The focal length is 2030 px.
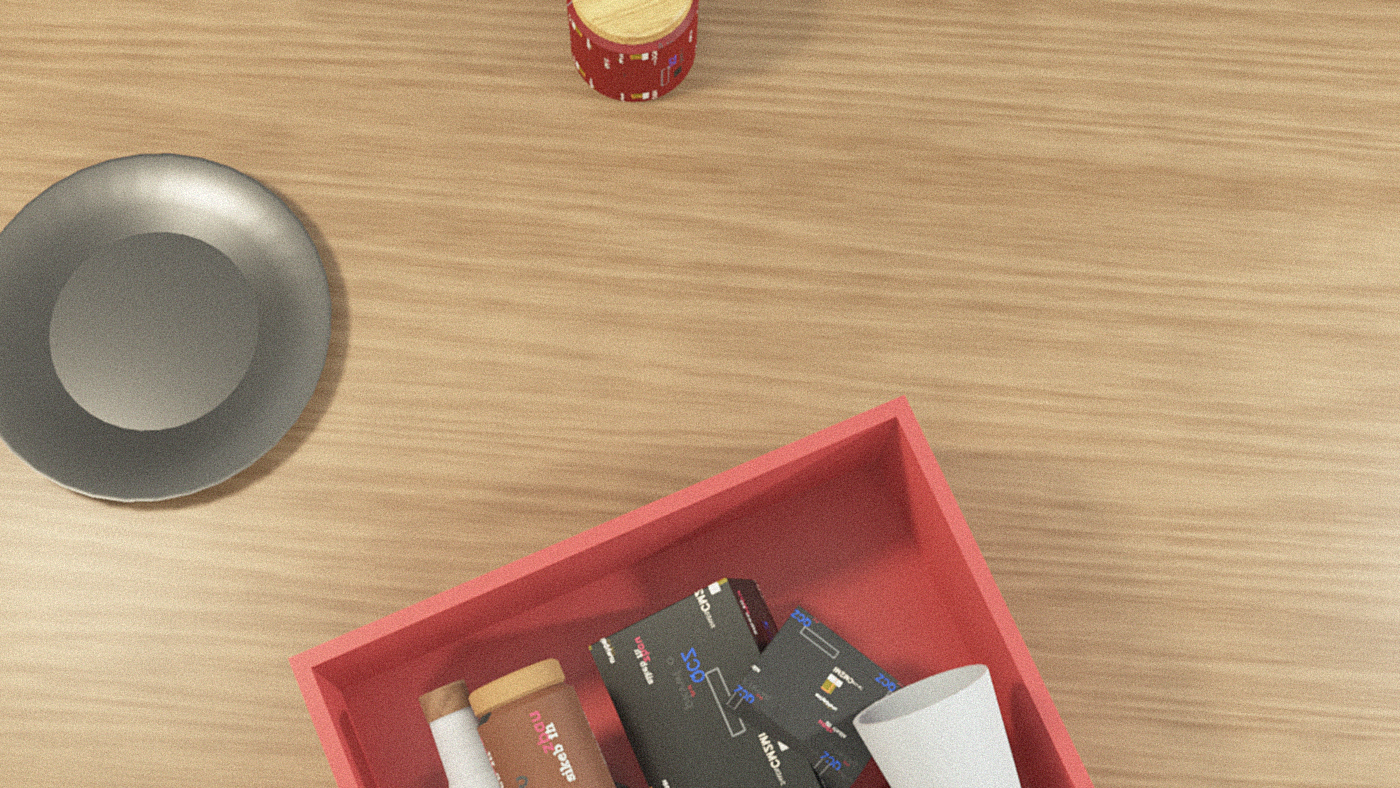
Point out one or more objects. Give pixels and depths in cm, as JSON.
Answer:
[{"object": "plate", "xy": [156, 326], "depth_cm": 135.6}]

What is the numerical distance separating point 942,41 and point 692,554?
0.408 m

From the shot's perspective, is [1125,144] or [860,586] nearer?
[860,586]

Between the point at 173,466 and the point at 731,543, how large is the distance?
14.48 inches

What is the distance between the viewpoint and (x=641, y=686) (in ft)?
4.053

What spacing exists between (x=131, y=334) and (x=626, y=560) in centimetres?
36.8

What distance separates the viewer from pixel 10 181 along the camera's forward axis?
1385mm

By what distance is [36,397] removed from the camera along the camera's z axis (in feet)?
4.383

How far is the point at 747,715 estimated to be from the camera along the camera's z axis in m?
1.205

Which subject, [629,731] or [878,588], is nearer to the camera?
[629,731]

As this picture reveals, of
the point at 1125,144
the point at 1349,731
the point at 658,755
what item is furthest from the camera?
the point at 1125,144

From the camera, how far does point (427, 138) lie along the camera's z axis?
1400 mm

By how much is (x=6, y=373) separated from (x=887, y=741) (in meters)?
0.630

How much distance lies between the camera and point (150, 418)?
1.340m

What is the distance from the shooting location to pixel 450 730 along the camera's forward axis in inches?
48.03

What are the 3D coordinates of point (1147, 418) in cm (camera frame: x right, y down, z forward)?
(30.0, 1.6, 135.8)

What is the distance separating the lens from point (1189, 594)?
132.8 centimetres

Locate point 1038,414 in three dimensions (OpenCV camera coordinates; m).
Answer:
(0.227, 0.014, 1.358)
